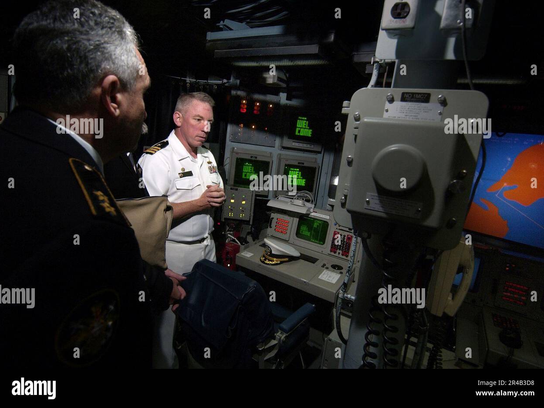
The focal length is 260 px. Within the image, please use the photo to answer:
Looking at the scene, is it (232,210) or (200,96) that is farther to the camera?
(232,210)

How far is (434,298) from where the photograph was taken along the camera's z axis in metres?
1.15

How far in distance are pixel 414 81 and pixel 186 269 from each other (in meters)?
2.24

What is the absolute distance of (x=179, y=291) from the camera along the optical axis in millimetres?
1652

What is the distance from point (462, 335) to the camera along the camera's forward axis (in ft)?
5.81

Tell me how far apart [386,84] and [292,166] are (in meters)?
1.89

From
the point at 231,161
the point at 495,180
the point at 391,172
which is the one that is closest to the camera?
the point at 391,172

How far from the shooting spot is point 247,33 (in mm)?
2372

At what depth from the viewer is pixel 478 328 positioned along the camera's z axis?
72.8 inches

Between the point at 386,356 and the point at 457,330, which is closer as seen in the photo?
the point at 386,356

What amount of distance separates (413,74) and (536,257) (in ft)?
8.72

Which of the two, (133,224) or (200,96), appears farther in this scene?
(200,96)

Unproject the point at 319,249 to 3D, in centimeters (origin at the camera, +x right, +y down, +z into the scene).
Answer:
(52, 51, 290)

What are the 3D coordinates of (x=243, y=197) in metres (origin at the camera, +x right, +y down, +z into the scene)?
(-0.37, -0.08, 3.39)

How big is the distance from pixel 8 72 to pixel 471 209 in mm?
4748

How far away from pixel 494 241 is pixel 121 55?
3360 millimetres

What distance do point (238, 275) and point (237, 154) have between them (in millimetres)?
2288

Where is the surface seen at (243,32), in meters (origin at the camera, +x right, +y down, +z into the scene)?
(-0.26, -1.57, 2.40)

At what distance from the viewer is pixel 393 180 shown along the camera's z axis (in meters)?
0.77

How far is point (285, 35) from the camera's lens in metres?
2.23

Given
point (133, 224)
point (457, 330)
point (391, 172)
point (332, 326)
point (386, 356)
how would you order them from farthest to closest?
point (332, 326), point (457, 330), point (133, 224), point (386, 356), point (391, 172)

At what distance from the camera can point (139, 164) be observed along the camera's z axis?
2338mm

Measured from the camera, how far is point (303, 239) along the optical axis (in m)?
3.01
